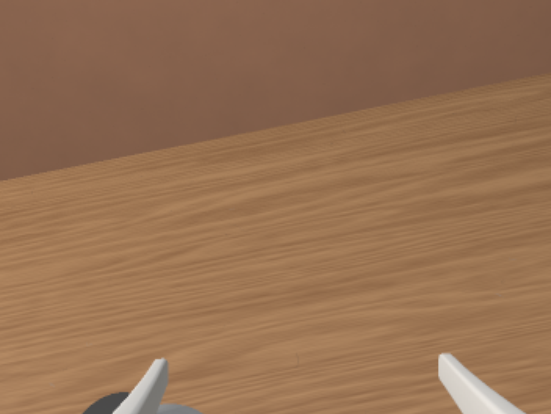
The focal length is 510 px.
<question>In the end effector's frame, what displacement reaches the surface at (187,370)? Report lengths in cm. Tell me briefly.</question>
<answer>6.7 centimetres to the left, 9.4 centimetres down and 19.8 centimetres forward to reach the surface at (187,370).</answer>
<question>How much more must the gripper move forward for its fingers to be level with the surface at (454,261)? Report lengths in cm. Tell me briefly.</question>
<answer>Still 23.7 centimetres.</answer>
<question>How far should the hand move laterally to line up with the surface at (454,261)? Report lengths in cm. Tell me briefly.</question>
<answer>My estimate is 13.3 centimetres to the right.</answer>
